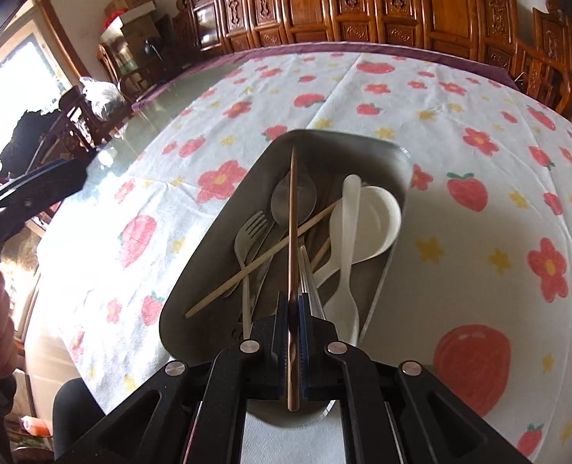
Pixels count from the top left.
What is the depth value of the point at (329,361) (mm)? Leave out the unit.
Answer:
73
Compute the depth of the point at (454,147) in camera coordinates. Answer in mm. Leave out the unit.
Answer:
222
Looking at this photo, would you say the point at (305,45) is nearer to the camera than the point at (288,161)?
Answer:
No.
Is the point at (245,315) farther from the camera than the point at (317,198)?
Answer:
No.
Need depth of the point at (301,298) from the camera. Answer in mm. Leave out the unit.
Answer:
114
